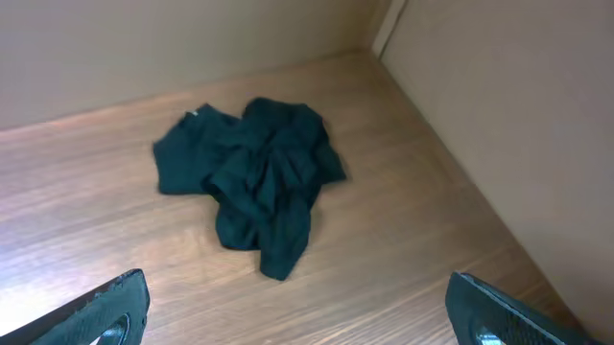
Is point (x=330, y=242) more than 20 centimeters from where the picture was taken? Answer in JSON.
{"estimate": true}

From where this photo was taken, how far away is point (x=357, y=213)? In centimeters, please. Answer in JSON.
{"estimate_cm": 51.8}

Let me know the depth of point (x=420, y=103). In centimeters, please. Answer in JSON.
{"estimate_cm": 64.9}

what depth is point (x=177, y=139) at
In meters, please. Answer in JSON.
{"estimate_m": 0.527}

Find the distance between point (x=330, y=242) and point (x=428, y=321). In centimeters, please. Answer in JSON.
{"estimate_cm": 17.8}

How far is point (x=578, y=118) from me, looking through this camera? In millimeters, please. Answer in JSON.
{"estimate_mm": 404}

